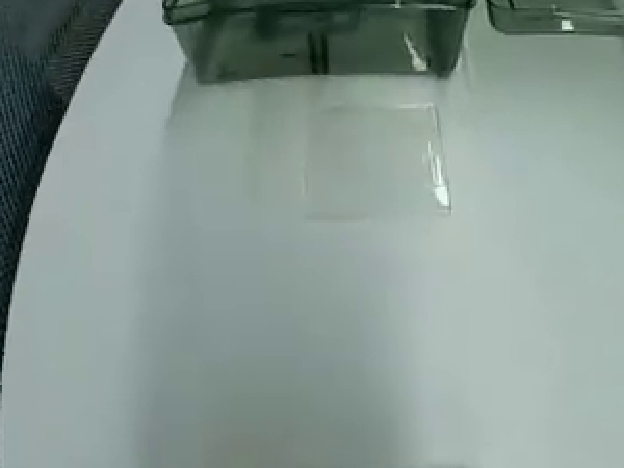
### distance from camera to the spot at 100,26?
approximately 25.2 cm

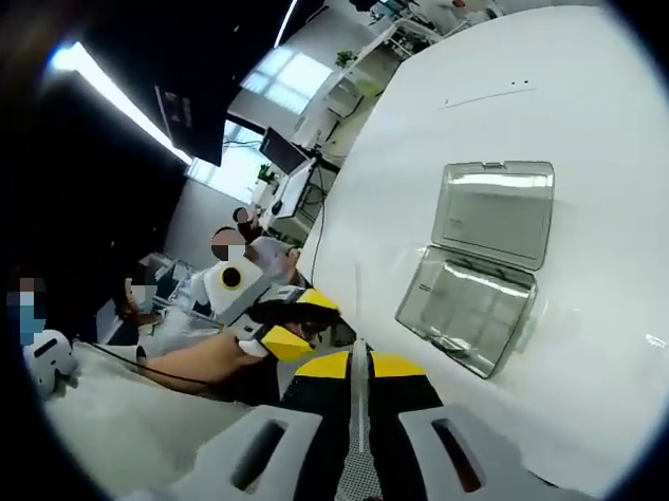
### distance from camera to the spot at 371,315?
approximately 40.7 cm

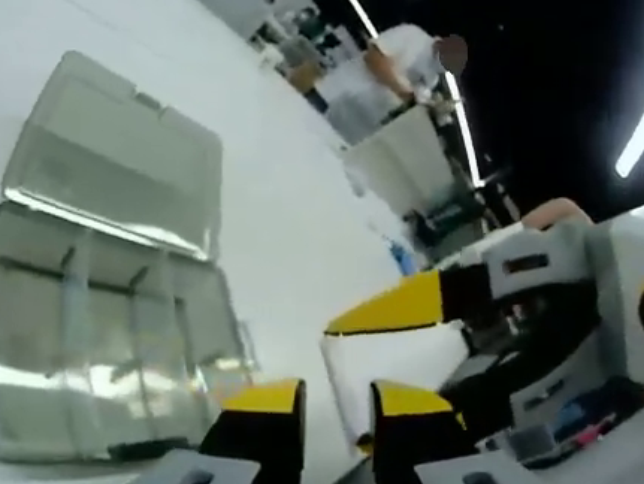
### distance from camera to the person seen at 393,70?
approximately 127.6 cm

